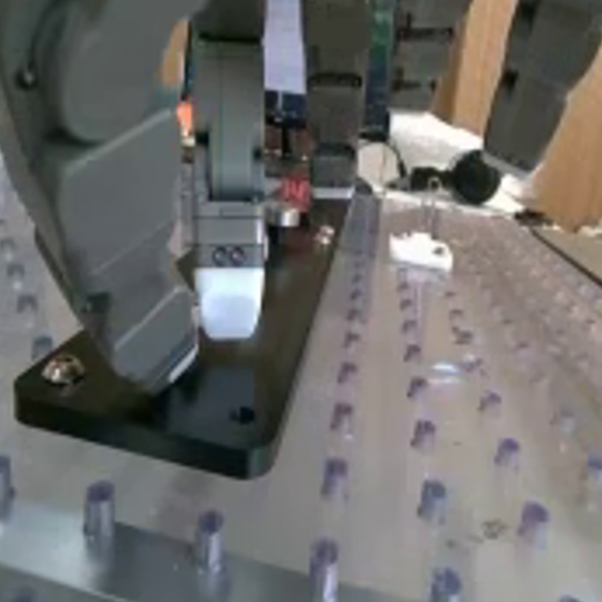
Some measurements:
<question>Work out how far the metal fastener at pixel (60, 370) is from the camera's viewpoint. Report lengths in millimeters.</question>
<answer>Maybe 129 millimeters.</answer>
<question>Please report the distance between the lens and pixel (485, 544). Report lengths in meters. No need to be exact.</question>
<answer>Approximately 0.11 meters.</answer>
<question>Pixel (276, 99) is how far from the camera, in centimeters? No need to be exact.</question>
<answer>About 117 centimeters.</answer>
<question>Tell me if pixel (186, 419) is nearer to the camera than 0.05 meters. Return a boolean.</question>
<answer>false</answer>
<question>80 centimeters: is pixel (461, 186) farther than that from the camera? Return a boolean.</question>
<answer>true</answer>
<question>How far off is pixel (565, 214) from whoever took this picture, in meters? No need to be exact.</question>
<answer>About 2.59 meters from the camera.</answer>
